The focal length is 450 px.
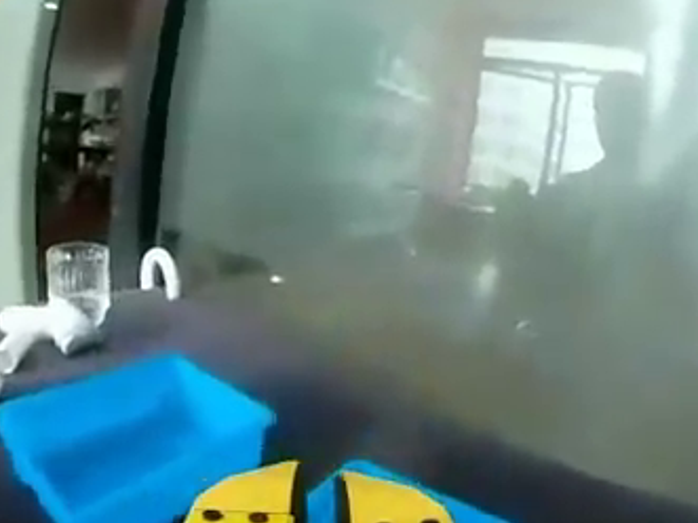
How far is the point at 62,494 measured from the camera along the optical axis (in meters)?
0.219

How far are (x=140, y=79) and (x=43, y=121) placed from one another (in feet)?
3.011

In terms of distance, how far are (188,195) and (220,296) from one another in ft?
0.534

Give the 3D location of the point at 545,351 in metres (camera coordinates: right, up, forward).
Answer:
(0.174, -0.079, 0.364)

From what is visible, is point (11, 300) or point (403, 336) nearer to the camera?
point (403, 336)

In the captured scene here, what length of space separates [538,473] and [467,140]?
30.0 cm

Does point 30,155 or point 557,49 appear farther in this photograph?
point 30,155

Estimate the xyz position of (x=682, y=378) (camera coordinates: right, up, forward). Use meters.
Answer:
(0.279, -0.098, 0.289)

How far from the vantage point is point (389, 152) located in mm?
433

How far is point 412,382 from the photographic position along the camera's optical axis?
45.3 centimetres

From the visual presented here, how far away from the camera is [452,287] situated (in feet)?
1.352

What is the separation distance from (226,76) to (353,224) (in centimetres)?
29.2

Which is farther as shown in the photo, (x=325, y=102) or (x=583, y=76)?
(x=325, y=102)

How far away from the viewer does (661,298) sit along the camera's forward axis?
0.298m

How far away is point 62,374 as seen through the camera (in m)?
0.350

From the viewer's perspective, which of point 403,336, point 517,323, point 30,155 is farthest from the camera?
point 30,155

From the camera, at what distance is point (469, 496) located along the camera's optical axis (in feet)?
0.971

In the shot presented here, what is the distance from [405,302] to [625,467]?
0.275 m

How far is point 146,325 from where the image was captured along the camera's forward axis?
494 millimetres

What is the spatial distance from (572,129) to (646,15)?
4.95 inches

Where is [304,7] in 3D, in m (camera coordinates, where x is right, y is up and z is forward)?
(-0.050, 0.303, 0.470)

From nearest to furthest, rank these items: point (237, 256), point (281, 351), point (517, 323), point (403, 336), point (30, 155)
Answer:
point (517, 323) < point (403, 336) < point (281, 351) < point (237, 256) < point (30, 155)

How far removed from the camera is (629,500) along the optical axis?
0.284m
